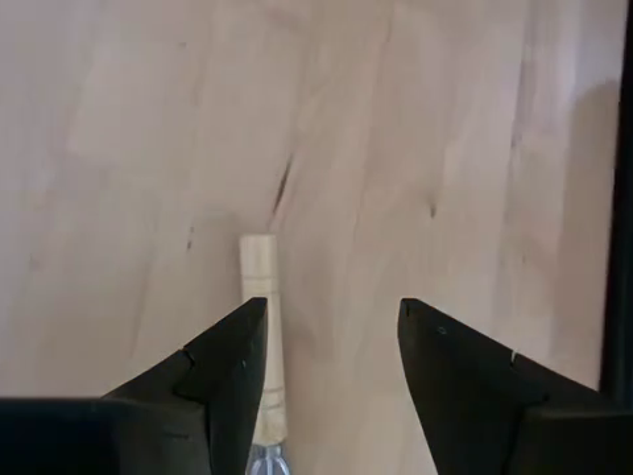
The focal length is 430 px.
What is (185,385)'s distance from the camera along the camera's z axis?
62 millimetres

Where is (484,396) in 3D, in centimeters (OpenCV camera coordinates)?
(2.6, 2.4, 6.6)

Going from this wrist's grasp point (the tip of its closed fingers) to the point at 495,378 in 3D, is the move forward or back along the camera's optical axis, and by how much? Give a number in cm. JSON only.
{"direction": "back", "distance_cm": 4.3}

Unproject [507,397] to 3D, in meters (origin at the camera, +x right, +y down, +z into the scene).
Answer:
(0.027, 0.023, 0.061)

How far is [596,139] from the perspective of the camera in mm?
296

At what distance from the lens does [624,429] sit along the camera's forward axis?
0.04 metres

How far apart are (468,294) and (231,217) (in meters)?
0.14

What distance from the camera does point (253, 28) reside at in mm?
210

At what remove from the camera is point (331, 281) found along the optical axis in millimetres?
213

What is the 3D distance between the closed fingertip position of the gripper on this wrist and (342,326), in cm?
10.6

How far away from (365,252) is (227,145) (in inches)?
3.43

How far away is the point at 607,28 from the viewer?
311 millimetres

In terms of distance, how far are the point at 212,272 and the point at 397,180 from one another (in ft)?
0.36

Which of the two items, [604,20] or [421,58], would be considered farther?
[604,20]

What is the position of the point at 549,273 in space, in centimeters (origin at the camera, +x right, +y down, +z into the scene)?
(14.3, 2.2, 26.9)

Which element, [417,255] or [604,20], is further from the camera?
[604,20]

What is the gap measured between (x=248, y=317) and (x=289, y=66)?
0.16 meters

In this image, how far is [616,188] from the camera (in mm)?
301

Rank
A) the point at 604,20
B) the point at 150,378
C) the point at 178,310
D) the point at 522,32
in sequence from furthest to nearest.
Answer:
the point at 604,20 → the point at 522,32 → the point at 178,310 → the point at 150,378

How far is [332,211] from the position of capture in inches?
8.54

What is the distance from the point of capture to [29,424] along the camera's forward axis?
0.110ft

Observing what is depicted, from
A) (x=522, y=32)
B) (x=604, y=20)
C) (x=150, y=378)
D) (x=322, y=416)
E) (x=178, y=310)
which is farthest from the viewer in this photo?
(x=604, y=20)

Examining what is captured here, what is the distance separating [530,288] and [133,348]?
22.4 centimetres

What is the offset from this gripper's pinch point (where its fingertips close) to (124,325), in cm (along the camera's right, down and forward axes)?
(-8.5, 1.7, 6.5)

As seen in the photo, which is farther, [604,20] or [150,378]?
[604,20]

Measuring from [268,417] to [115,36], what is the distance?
7.21 inches

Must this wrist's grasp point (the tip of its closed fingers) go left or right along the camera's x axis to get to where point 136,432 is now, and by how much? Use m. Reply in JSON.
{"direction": "left", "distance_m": 0.021}
